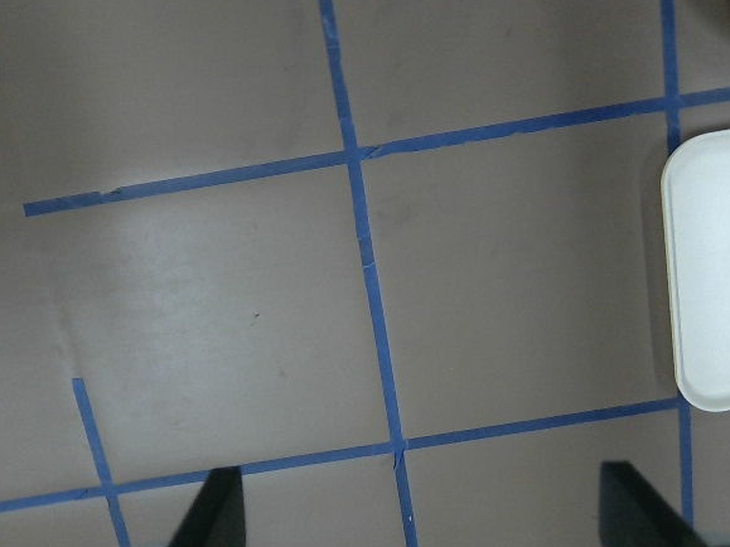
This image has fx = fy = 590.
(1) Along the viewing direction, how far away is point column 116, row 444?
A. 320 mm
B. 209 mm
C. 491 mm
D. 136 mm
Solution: C
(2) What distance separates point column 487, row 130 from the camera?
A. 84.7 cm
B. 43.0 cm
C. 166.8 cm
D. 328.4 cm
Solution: B
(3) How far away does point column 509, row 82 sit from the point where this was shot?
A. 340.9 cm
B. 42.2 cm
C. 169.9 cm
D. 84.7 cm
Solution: B
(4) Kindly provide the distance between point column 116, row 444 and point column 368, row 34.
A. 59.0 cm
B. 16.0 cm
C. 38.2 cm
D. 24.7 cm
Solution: C
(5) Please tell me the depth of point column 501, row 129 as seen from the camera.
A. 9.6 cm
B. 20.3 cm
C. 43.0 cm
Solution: C
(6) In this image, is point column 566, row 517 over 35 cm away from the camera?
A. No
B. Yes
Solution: B
